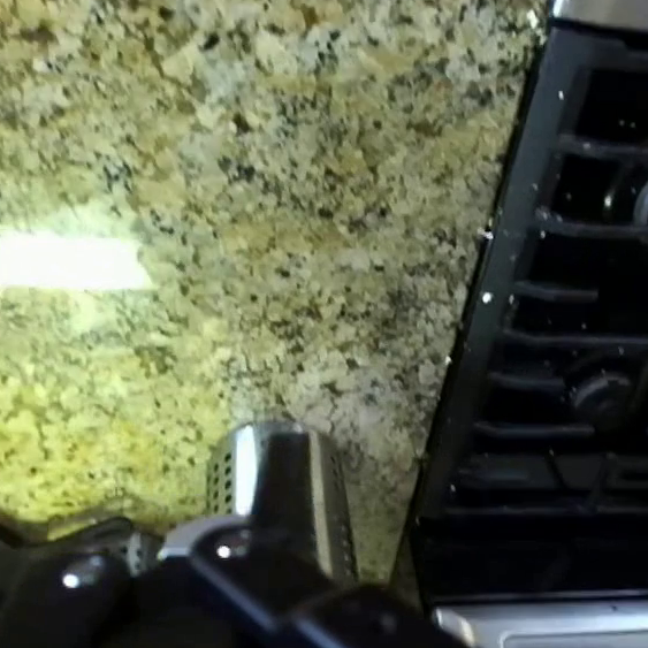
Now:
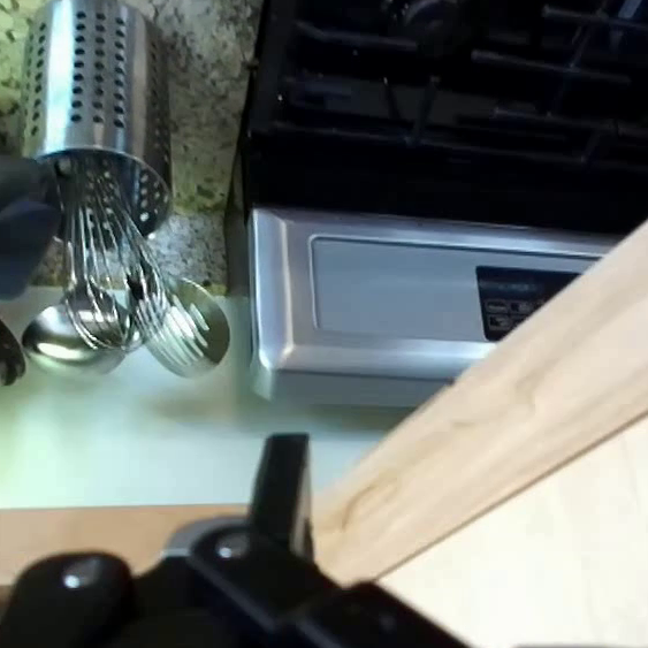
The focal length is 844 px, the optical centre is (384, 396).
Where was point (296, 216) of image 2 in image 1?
[480, 614]
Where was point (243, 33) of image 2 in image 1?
[416, 434]
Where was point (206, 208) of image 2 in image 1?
hidden
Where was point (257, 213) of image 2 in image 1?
[438, 613]
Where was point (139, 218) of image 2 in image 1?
hidden
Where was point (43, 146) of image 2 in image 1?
hidden
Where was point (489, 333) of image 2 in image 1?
out of view
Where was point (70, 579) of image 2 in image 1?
on the gripper
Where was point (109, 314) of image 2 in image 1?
out of view
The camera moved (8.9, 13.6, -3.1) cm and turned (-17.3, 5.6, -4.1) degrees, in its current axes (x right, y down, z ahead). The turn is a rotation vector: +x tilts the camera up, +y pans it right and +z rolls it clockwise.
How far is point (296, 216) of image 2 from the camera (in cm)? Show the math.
Same point in image 1: (480, 614)
Lens distortion: small
Without the rotation = (480, 614) rotated by (17.3, -5.6, 4.1) degrees = (389, 357)
Parallax in y = 357 - 216 = 141 px
Pixels from centre = 357 - 396 = -39 px
Depth = (focal length * move down - pixels from centre * move ahead) / parallax = (844 * 13.6 - (-39) * (-3.1)) / 141 = (11478.4 - 120.9) / 141 = 11357.5 / 141 = 80.5 cm
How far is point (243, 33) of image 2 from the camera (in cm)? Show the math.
Same point in image 1: (416, 434)
Lens distortion: small
Without the rotation = (416, 434) rotated by (17.3, -5.6, 4.1) degrees = (339, 173)
Parallax in y = 173 - 33 = 140 px
Pixels from centre = 173 - 396 = -223 px
Depth = (focal length * move down - pixels from centre * move ahead) / parallax = (844 * 13.6 - (-223) * (-3.1)) / 140 = (11478.4 - 691.3) / 140 = 10787.1 / 140 = 77.1 cm
